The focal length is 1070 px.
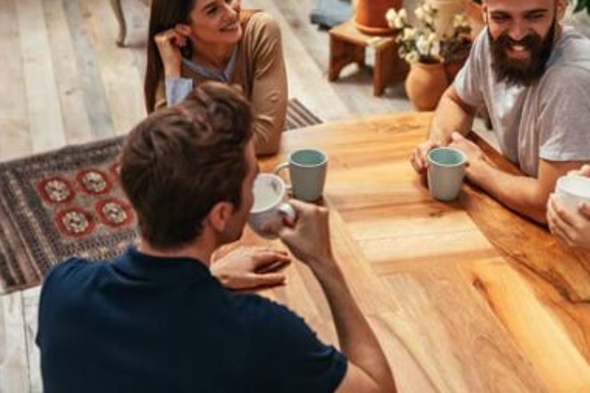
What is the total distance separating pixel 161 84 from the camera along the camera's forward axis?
111 inches

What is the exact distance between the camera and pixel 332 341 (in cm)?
181

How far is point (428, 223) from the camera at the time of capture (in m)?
2.18

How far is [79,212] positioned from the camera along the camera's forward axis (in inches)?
152

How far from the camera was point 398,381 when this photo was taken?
1720 millimetres

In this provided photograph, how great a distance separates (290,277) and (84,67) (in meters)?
3.33

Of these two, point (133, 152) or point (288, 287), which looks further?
point (288, 287)

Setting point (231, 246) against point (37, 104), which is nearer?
point (231, 246)

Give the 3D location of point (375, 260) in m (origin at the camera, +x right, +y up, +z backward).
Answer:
(0.15, -0.12, -2.04)

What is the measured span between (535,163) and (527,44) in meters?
0.28

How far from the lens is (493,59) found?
8.04ft

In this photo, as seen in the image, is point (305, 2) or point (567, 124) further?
point (305, 2)

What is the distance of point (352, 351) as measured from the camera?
1612 mm

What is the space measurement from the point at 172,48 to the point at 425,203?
2.69 feet

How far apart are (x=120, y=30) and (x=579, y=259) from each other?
3.67 metres

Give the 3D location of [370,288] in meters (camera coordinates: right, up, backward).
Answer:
(0.14, -0.17, -1.95)

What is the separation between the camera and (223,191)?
4.94ft

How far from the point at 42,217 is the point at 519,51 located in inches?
81.5

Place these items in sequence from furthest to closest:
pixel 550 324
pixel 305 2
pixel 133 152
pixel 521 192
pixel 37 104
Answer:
pixel 305 2, pixel 37 104, pixel 521 192, pixel 550 324, pixel 133 152

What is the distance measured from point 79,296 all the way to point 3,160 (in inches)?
115

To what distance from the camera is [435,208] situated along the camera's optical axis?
88.0 inches

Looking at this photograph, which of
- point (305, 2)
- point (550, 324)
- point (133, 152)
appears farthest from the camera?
point (305, 2)

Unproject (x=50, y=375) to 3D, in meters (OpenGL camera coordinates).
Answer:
(-0.35, -0.26, -1.51)
